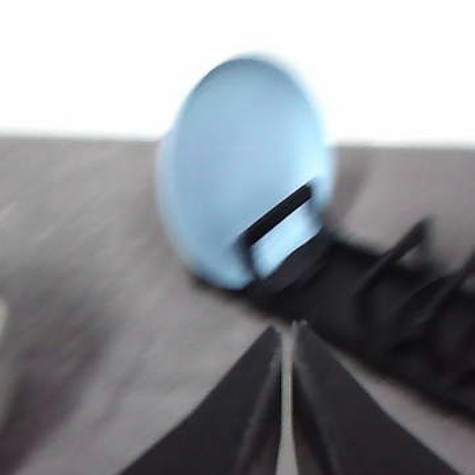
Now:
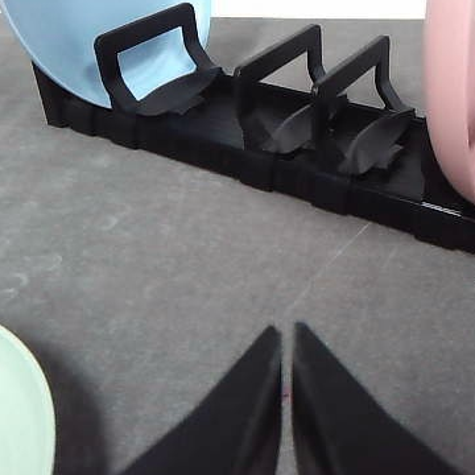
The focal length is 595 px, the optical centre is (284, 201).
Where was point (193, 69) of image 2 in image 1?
[313, 234]
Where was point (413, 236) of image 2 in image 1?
out of view
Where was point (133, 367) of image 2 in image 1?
out of view
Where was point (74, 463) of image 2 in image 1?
out of view
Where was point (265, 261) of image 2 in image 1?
hidden
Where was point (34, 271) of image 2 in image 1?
hidden
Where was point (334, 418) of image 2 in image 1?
on the gripper
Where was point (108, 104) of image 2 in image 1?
[246, 282]
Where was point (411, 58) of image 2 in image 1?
out of view
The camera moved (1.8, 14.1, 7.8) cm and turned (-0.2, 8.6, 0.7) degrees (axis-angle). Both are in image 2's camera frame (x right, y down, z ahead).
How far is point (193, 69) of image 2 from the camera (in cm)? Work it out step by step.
In image 1: (313, 234)
Lens distortion: small
Without the rotation = (313, 234) rotated by (0.2, -8.6, -0.7) degrees = (224, 232)
Disparity in y = 232 - 69 = 163 px
Pixels from centre = 232 - 201 = 31 px
Depth = (focal length * move down - pixels from centre * move ahead) / disparity = (595 * 14.1 - 31 * 7.8) / 163 = (8389.5 - 241.8) / 163 = 8147.7 / 163 = 50.0 cm
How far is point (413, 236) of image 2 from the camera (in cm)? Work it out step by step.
In image 1: out of view, so can't triangulate
Depth ~ 34.8 cm
